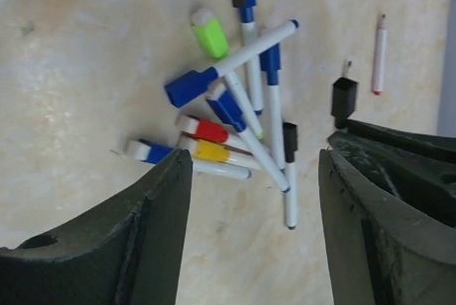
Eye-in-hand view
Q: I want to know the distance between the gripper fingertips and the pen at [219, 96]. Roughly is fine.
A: 14 cm away.
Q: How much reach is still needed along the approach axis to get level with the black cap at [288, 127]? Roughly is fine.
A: 13 cm in the pointing direction.
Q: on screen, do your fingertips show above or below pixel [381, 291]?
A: The fingertips appear above pixel [381, 291] in the picture.
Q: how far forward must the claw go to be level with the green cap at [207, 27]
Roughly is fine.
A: Roughly 12 cm.
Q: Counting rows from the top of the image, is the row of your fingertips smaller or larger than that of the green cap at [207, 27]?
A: The row number is larger for the fingertips.
